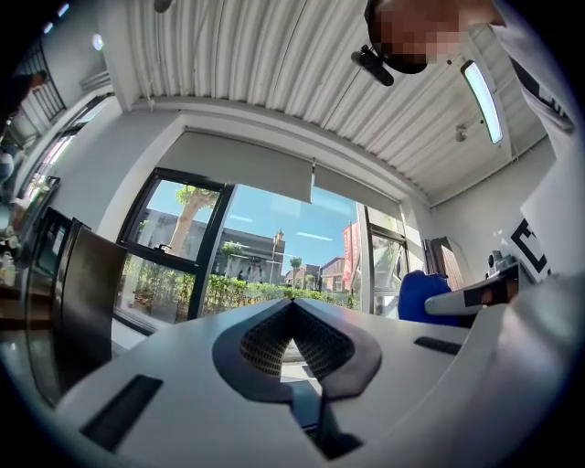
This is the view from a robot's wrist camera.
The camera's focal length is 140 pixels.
The surface at (271,217) — depth?
Answer:
1.52 metres
The surface at (363,250) — depth?
Answer:
1.62 metres
The surface at (329,178) — depth?
Answer:
1.66 metres
